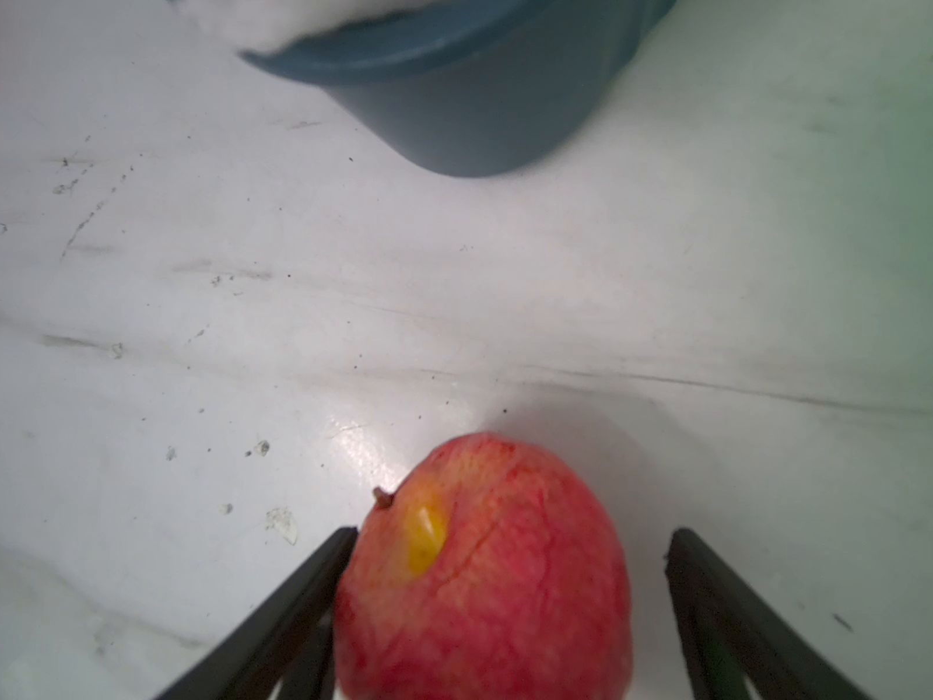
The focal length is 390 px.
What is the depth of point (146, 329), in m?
0.147
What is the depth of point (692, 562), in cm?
8.2
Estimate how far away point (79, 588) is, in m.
0.143
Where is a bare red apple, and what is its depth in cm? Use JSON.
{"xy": [486, 576], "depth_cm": 6.1}
